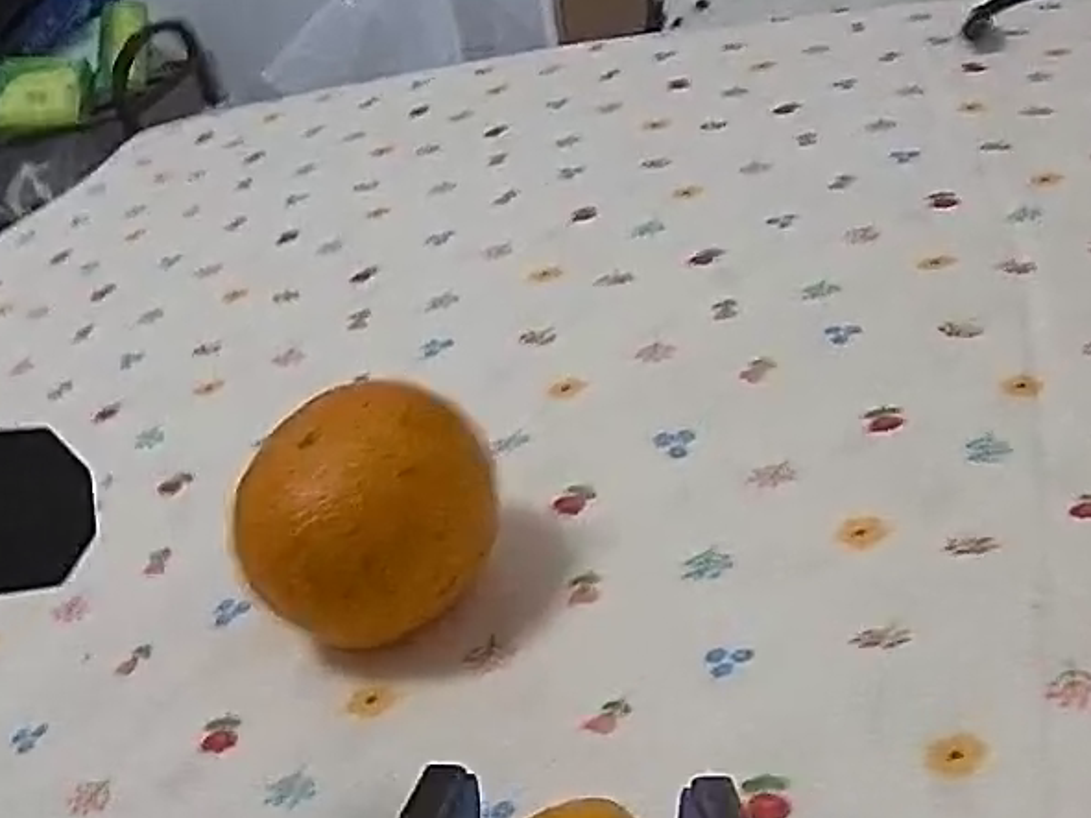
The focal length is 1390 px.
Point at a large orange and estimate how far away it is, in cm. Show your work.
Pixel: (366, 510)
Edge pixels: (270, 612), (466, 416)
Size in the image = sqrt((466 - 270)^2 + (612 - 416)^2) = 277 px
Real size: about 4.4 cm
Depth = focal length * real size / size in the image = 1390 * 4.4 / 277 = 22.1 cm
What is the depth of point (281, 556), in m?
0.21
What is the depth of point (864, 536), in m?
0.22
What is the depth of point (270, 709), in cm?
21.7
